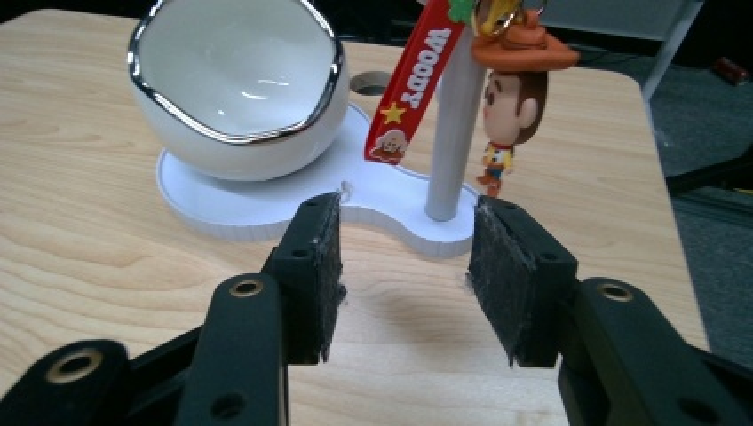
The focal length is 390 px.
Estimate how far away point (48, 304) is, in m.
0.227
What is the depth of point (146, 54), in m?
0.231
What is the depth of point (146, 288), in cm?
23.2
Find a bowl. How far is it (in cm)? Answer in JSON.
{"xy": [238, 70], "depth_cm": 29.2}
